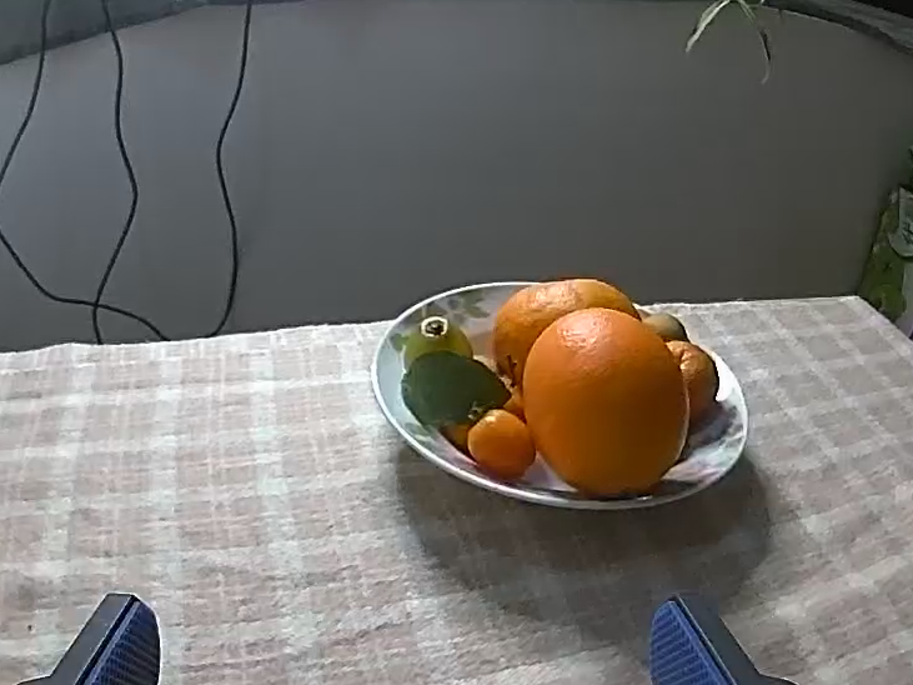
Operator: Of two statements, 'the plate at <715, 444> is left of the centre' and 'the plate at <715, 444> is right of the centre', which is false, the first or the second?
A. the first B. the second
Robot: A
Operator: For the plate at <715, 444> to come early in a sideways sweep across the picture, which side should the sweep start on, left or right?
A. right B. left
Robot: A
